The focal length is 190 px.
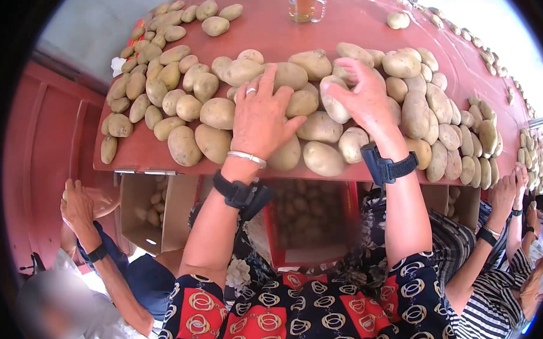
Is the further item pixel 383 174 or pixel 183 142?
pixel 183 142

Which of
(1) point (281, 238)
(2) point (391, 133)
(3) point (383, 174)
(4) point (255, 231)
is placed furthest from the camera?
(4) point (255, 231)

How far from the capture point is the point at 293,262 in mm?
506

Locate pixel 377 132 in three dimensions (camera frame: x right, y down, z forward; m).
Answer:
(0.133, -0.048, 0.205)

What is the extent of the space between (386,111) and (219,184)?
24.3cm

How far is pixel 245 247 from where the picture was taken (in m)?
0.342

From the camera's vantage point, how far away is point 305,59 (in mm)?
295

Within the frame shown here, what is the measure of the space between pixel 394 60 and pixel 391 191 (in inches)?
10.60

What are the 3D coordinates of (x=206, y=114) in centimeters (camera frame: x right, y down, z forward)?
(-10.9, -9.2, 29.0)

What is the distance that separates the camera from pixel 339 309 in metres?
0.211

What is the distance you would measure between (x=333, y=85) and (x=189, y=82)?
299 millimetres

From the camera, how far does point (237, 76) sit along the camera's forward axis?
0.970ft

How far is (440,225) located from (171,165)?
709mm

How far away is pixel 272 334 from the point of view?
0.174 metres

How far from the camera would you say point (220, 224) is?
244 mm

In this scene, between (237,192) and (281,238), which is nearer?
(237,192)

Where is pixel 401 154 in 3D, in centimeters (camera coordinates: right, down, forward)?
(16.3, -2.1, 19.4)

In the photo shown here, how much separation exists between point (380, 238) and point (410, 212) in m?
0.099

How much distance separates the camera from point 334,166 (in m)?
0.296

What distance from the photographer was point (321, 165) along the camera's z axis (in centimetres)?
30.0

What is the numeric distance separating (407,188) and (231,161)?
0.243 metres

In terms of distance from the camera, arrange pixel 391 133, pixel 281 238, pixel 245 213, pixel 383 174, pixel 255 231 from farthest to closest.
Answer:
pixel 255 231 → pixel 281 238 → pixel 245 213 → pixel 383 174 → pixel 391 133
